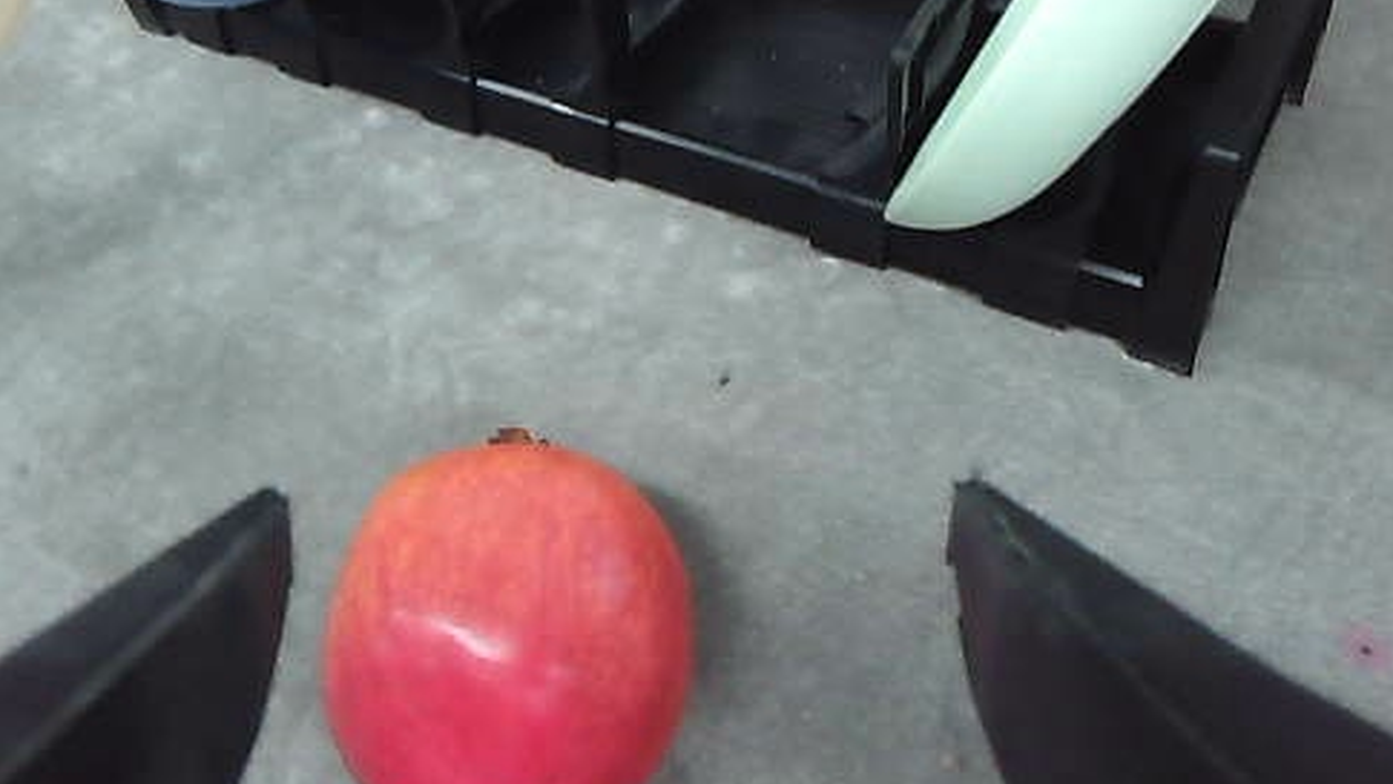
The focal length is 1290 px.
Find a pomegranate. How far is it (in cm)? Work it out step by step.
Location: (509, 638)
Opposite edges: (325, 638), (693, 638)
Span in pixels = 693 - 325 = 368 px
Actual span: about 7.4 cm
Distance = focal length * actual span / span in pixels = 1290 * 7.4 / 368 = 25.9 cm
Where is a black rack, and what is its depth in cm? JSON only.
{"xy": [765, 78], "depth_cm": 42.0}
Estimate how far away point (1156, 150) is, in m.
0.319
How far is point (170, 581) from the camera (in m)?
0.104
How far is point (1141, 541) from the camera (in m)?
0.303
